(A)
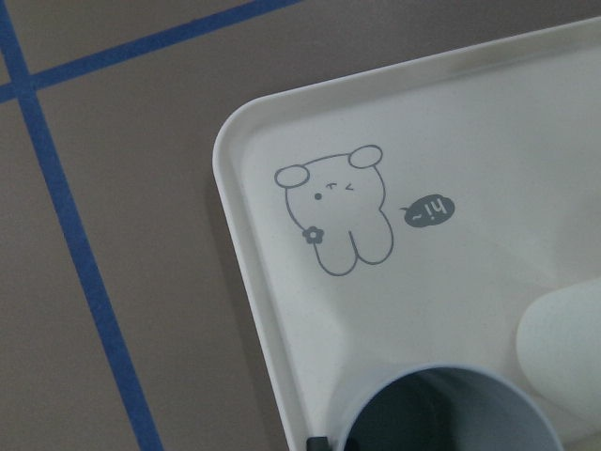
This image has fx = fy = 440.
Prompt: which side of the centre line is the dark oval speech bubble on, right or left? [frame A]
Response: Right

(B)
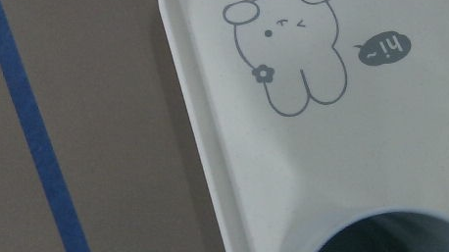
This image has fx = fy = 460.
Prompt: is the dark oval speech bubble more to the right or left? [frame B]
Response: Right

